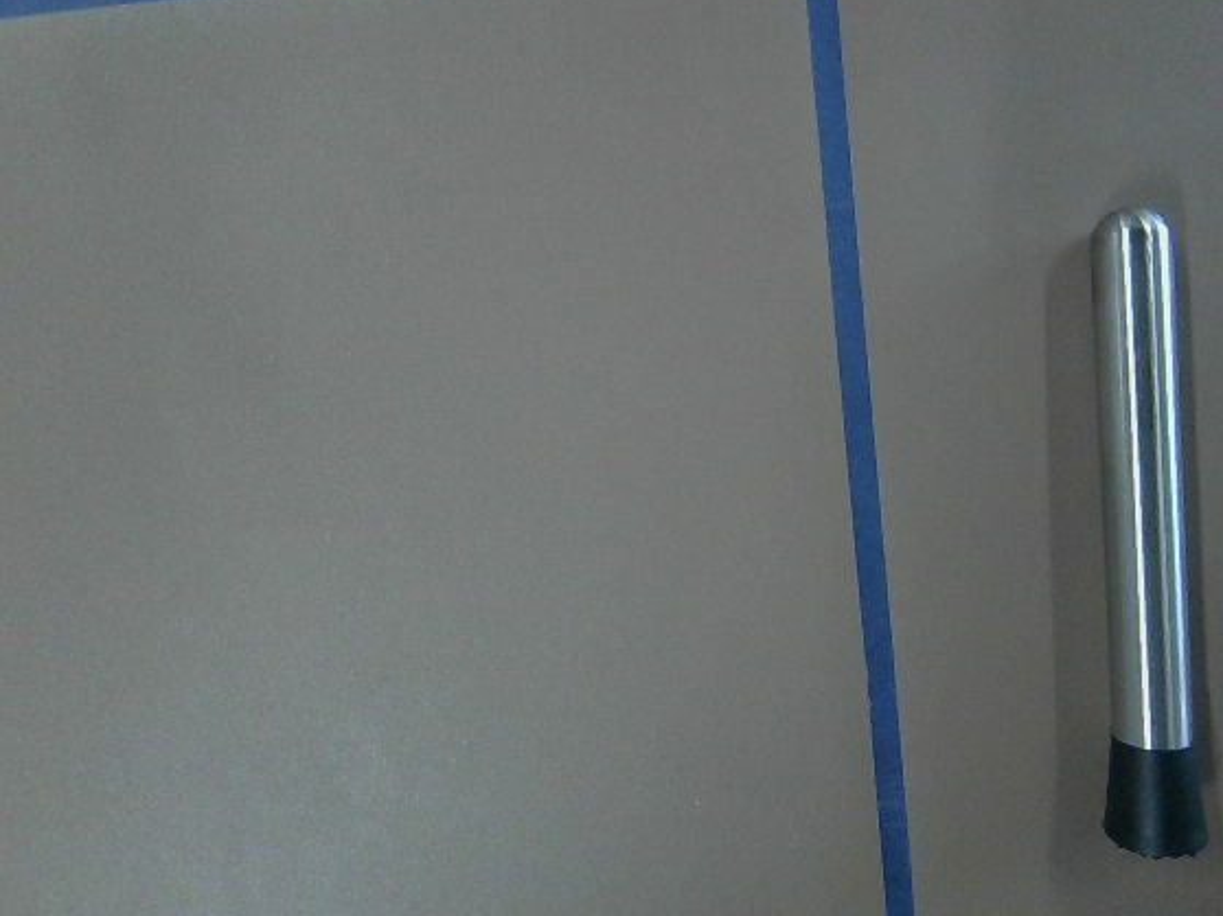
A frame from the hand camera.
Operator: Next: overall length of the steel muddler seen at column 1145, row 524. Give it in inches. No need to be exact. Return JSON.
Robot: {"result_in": 8}
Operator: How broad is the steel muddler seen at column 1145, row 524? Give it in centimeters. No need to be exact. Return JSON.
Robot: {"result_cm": 3}
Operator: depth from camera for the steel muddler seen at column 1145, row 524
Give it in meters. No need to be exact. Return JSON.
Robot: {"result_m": 0.33}
